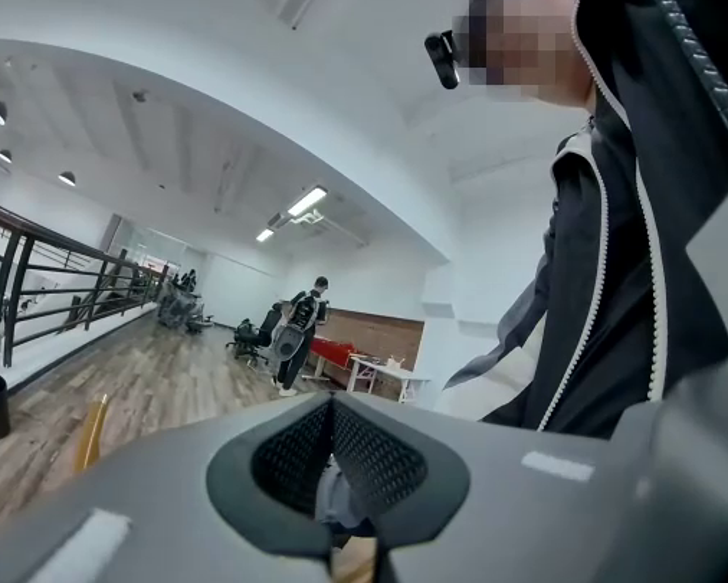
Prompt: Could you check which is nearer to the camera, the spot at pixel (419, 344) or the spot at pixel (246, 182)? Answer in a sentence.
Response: That's the spot at pixel (419, 344).

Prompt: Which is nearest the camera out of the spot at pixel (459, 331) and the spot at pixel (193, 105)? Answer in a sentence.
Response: The spot at pixel (193, 105) is closer.

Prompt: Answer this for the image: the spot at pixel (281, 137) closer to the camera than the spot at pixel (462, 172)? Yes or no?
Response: yes

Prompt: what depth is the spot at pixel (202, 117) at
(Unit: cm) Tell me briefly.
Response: Estimated at 223 cm.

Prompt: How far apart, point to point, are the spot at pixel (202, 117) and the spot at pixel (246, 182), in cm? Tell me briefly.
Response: roughly 167 cm

